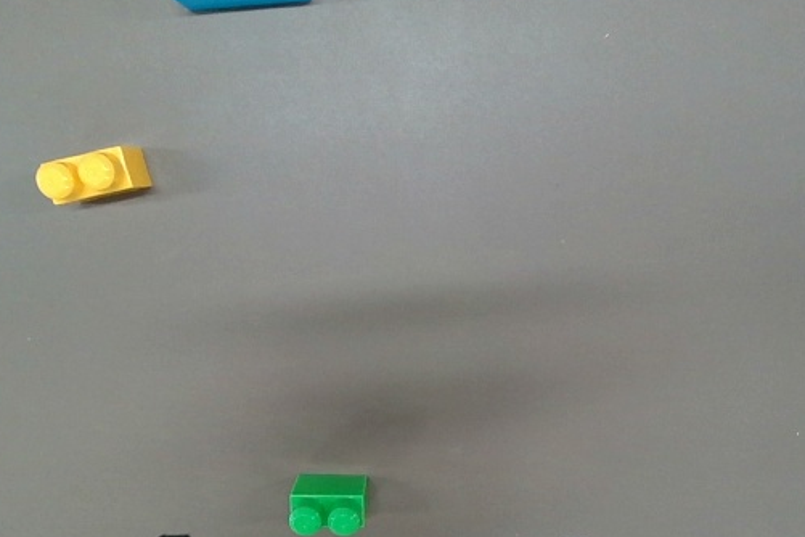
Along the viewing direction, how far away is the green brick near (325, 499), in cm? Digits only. 53.4
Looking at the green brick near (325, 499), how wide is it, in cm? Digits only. 4.6
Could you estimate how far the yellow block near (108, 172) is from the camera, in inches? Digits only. 17.8
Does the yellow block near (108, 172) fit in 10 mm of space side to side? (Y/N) N
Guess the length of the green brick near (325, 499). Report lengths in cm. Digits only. 6.5
